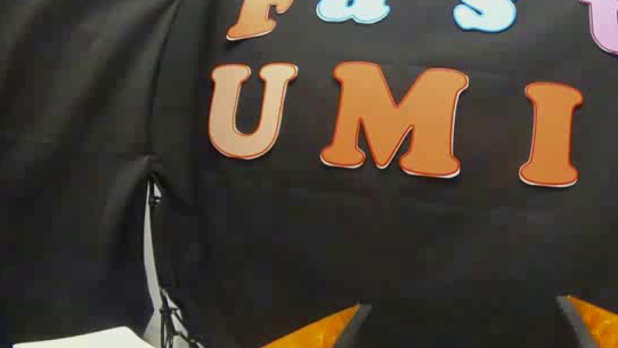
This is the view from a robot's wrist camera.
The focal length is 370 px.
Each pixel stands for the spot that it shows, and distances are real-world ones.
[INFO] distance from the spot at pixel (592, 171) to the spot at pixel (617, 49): 479 mm
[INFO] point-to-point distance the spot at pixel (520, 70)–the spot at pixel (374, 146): 483 mm
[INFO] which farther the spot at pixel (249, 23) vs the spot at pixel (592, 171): the spot at pixel (249, 23)
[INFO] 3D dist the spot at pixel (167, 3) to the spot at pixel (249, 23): 425 mm
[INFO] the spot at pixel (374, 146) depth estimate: 998 mm
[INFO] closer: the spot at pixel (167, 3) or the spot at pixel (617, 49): the spot at pixel (617, 49)
